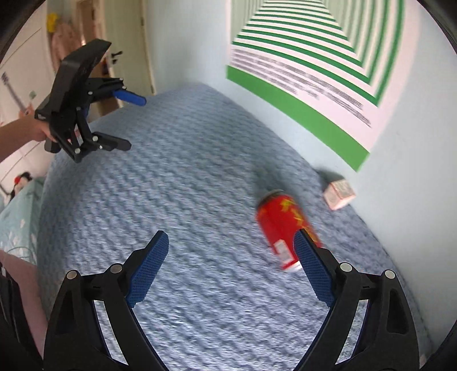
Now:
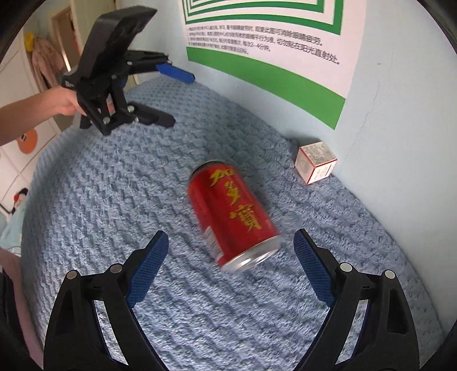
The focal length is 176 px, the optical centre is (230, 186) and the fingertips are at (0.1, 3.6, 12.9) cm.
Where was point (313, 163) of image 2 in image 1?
[340, 196]
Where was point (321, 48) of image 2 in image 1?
[361, 111]
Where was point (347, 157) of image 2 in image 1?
[362, 193]
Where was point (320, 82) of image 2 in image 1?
[353, 136]
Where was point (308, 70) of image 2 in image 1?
[346, 125]
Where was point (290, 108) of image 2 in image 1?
[323, 148]
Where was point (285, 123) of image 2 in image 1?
[316, 159]
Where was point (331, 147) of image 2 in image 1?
[352, 185]
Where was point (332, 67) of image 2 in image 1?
[365, 128]
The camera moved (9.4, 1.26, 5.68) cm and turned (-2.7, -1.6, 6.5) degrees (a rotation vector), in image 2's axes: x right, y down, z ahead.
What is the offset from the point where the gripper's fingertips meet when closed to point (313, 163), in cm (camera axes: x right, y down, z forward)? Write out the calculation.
In image 1: (340, 196)
Lens distortion: too large to triangulate
Estimated depth ≈ 20.3 cm
Right of the camera ≈ 10.4 cm
Down from the camera ≈ -2.9 cm
Offset = (right, down, depth) - fingertips = (10.4, -2.9, 20.3) - (0.1, 3.6, 12.9) = (10.3, -6.5, 7.4) cm
Is that point where the fingertips would close? no
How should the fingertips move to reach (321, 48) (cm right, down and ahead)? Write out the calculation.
In image 1: (361, 111)
Lens distortion: too large to triangulate
Estimated depth ≈ 14.4 cm
Right of the camera ≈ 11.3 cm
Down from the camera ≈ -17.2 cm
Offset = (right, down, depth) - fingertips = (11.3, -17.2, 14.4) - (0.1, 3.6, 12.9) = (11.2, -20.8, 1.5) cm
Is that point where the fingertips would close? no
